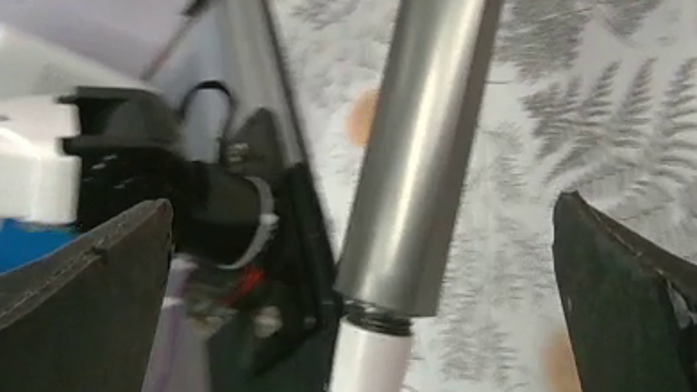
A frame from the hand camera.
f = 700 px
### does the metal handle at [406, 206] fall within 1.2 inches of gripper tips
No.

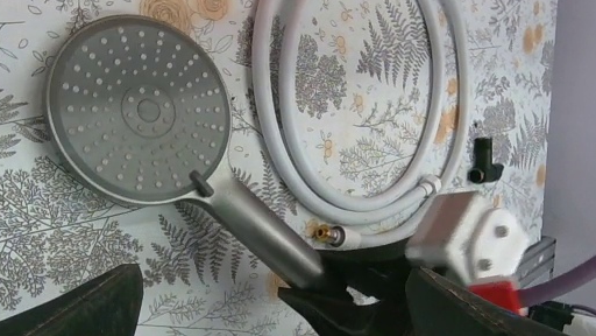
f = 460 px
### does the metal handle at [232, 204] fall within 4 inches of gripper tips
No.

